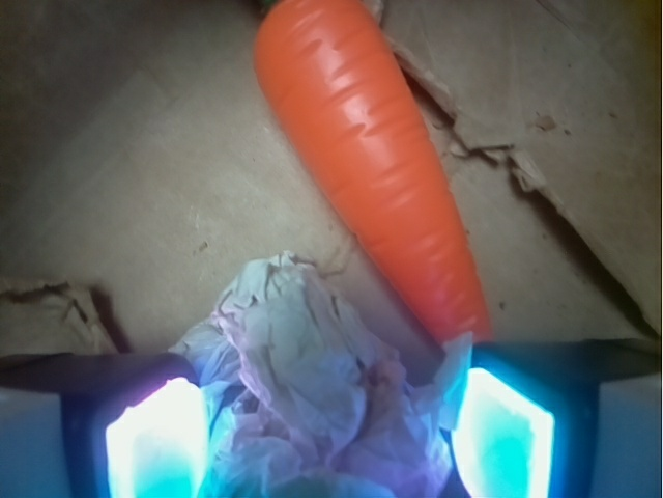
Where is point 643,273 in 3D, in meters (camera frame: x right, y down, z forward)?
(0.087, 0.005, 0.082)

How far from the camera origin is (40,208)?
8.1cm

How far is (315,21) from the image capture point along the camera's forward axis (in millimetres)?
64

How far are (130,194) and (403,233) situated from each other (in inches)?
2.63

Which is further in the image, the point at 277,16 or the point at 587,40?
the point at 587,40

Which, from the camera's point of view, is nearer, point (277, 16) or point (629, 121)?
point (277, 16)

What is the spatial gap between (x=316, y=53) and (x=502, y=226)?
0.063 metres

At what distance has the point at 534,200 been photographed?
0.292ft

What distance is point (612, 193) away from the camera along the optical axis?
0.087 m

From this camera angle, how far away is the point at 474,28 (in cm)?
9.3

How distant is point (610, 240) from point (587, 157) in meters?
0.024

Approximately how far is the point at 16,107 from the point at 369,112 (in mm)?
82

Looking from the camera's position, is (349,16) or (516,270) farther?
(516,270)

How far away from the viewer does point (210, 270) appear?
83 mm

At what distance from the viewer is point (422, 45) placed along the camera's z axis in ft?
0.295

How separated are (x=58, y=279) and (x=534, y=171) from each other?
12.2 centimetres

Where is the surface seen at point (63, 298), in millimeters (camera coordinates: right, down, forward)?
(-56, 10, 73)

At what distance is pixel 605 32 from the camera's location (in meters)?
0.091

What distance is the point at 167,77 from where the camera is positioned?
0.286 ft

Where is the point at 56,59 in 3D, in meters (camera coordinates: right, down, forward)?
(-0.062, -0.046, 0.075)

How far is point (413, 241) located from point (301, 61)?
0.041 metres
